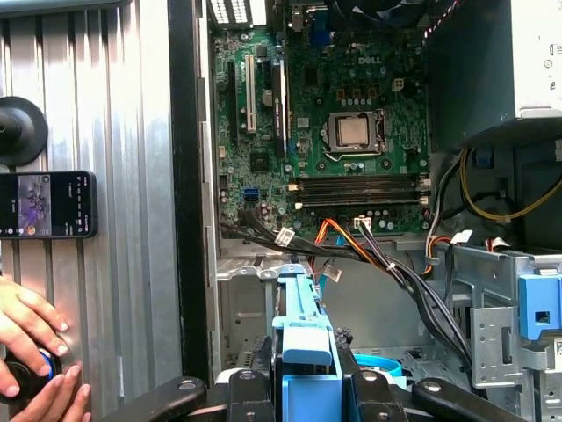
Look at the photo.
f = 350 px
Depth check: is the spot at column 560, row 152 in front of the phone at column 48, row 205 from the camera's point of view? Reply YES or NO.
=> YES
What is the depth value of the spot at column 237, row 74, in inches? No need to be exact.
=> 16 inches
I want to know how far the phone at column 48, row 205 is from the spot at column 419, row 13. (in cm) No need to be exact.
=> 45 centimetres
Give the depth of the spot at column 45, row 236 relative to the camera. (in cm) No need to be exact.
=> 41 centimetres
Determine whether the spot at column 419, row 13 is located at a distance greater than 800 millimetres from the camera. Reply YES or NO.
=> NO
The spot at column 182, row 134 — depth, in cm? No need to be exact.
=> 24 centimetres
